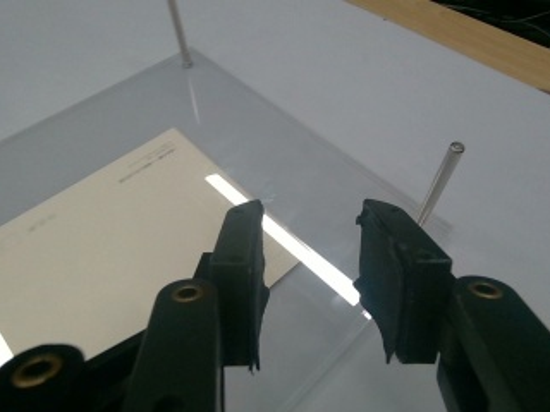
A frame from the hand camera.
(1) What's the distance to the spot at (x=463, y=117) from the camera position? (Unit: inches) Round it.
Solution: 10 inches
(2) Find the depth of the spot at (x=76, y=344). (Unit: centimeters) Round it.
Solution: 18 centimeters
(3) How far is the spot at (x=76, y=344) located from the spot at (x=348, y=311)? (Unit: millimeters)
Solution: 132 millimeters
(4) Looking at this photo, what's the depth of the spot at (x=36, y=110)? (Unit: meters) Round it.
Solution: 0.28 meters
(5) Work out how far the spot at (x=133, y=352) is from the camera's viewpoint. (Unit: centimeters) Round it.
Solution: 7 centimeters
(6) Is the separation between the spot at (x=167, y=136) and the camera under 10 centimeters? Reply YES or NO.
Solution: NO
